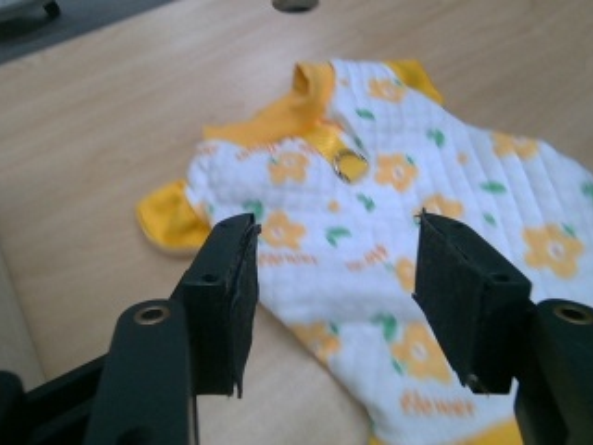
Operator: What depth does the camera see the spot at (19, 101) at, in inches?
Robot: 13.1 inches.
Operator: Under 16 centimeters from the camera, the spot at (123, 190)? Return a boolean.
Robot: False
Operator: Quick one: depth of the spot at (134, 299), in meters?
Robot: 0.225 meters.
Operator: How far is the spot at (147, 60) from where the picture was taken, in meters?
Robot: It's about 0.361 meters away.
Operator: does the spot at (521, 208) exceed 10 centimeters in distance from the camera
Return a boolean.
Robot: True
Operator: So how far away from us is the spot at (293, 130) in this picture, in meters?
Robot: Approximately 0.278 meters.
